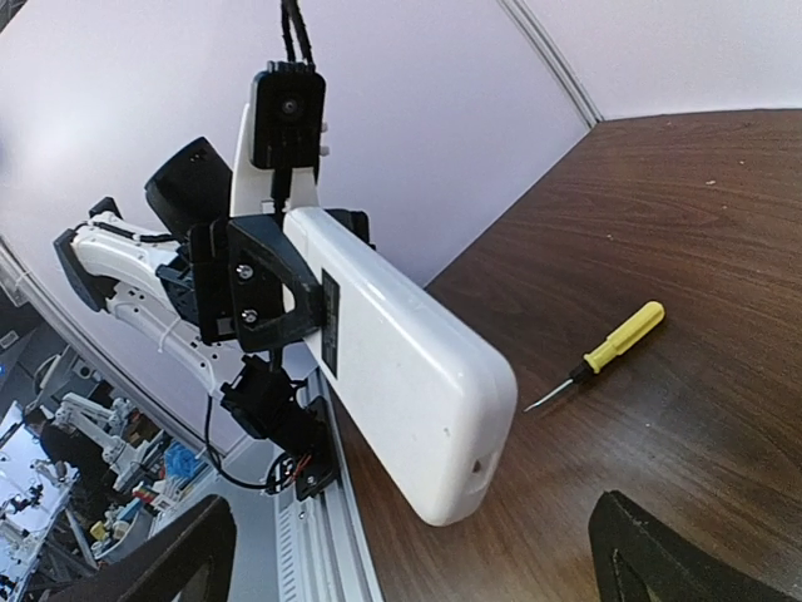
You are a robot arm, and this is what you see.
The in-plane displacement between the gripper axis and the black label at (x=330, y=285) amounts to 2.6 centimeters left and 3.7 centimeters up.
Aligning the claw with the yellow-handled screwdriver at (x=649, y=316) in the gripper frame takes 20.0 centimeters right and 5.3 centimeters down.
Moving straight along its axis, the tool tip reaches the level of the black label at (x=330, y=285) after 6.1 centimeters.
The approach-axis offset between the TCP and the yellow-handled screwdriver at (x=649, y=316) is 22.1 centimeters.
